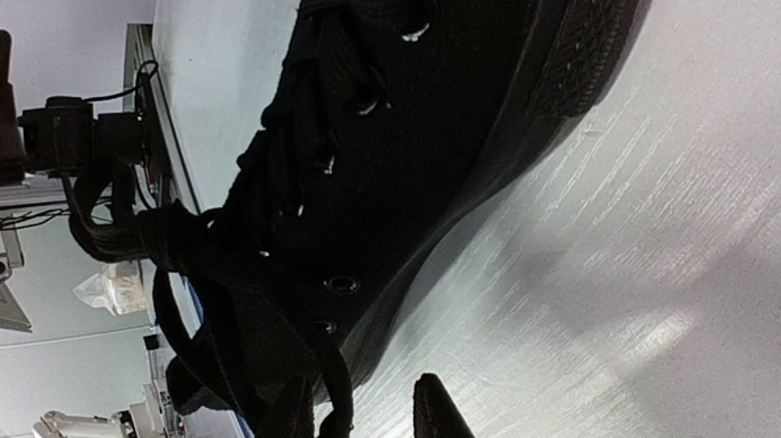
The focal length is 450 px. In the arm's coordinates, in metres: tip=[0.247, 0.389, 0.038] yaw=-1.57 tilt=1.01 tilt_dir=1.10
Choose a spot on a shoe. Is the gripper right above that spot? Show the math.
Shoe: pixel (462, 25)
Where the gripper would land: (374, 389)
Gap right in the image: about 0.025 m
Gap up in the image: about 0.074 m
Image right, in the arm's axes = (cos(yaw), sin(yaw)) = (cos(-1.57), sin(-1.57)) = (0.001, -1.000)
Image up, in the arm's axes = (-sin(yaw), cos(yaw)) = (1.000, 0.001)
Move = gap right * image right + gap up * image up = 0.025 * (0.001, -1.000) + 0.074 * (1.000, 0.001) = (0.074, -0.025) m
New position = tip + move = (0.247, 0.389) + (0.074, -0.025) = (0.321, 0.364) m
Length of the move = sqrt(0.074^2 + (-0.025)^2) = 0.078 m
Lined up (within 0.02 m)? 0.078 >= 0.02, so no
